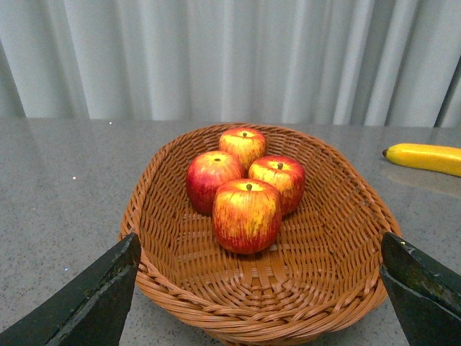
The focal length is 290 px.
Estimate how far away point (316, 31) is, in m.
0.58
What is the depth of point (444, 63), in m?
0.59
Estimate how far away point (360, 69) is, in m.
0.61
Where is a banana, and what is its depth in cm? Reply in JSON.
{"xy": [423, 156], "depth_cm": 45.8}
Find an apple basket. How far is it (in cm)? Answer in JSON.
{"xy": [311, 285], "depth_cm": 25.0}
